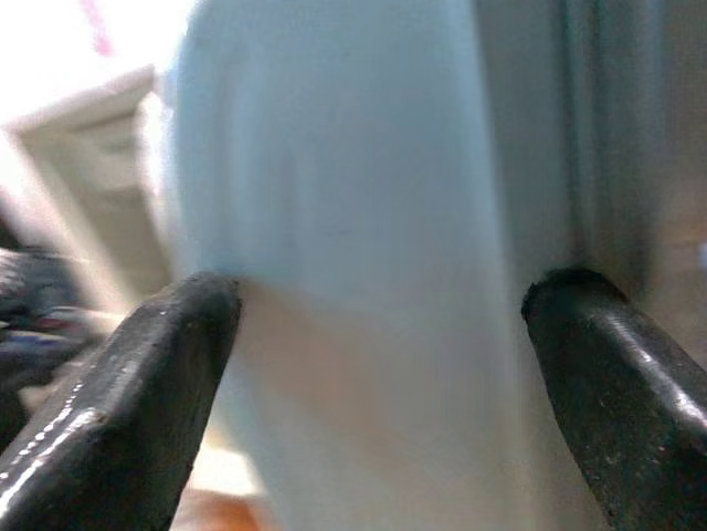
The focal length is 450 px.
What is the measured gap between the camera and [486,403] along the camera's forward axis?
10.8 cm

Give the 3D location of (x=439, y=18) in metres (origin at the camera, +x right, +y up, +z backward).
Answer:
(0.016, 0.044, -0.079)

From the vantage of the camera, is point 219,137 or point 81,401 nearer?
point 81,401

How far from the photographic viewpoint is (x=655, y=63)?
82 millimetres

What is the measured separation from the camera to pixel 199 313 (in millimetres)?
77

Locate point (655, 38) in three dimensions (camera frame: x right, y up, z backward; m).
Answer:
(0.056, 0.041, -0.080)

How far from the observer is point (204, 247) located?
0.103 metres

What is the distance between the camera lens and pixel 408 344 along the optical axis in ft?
0.339

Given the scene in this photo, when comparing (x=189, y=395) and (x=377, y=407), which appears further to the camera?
(x=377, y=407)

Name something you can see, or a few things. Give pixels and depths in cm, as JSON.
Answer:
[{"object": "door", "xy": [354, 243], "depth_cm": 9.6}]

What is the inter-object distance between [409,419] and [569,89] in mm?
82

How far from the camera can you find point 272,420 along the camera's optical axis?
0.117 meters

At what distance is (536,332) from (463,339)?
1.6 centimetres

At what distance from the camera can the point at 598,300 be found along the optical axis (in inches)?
3.06

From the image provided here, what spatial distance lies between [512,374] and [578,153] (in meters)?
0.051

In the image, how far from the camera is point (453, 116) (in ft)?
0.279

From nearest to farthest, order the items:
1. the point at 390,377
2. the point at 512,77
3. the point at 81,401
the point at 81,401 < the point at 512,77 < the point at 390,377

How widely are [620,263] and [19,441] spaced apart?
0.107 meters
